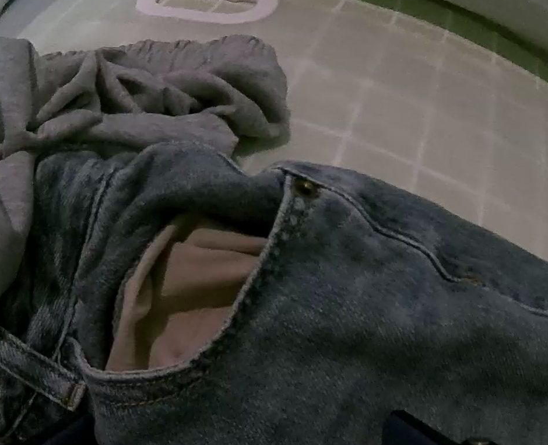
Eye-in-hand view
Q: camera to the spot at pixel (297, 363) distance pls
Use cm. No need to be exact.
A: 12 cm
Q: From where this photo was taken, how far away is the spot at pixel (397, 377), in cm? No need to be exact.
A: 13 cm
Q: Which is farther away in this picture, the spot at pixel (463, 77) or the spot at pixel (385, 172)?
A: the spot at pixel (463, 77)
Q: Looking at this photo, what's the depth of the spot at pixel (269, 420), in cm? No need to be exact.
A: 12 cm
Q: Please report the distance between the lens and the spot at pixel (502, 118). Use cm. No need to be exact.
A: 23 cm
Q: How far would I have to move to get from the spot at pixel (486, 49) to the spot at pixel (385, 172) in a straight line, in cm? No need to be exact.
A: 15 cm
Q: What is the distance between the camera and the spot at pixel (486, 49), in cm? No need to be exact.
A: 26 cm
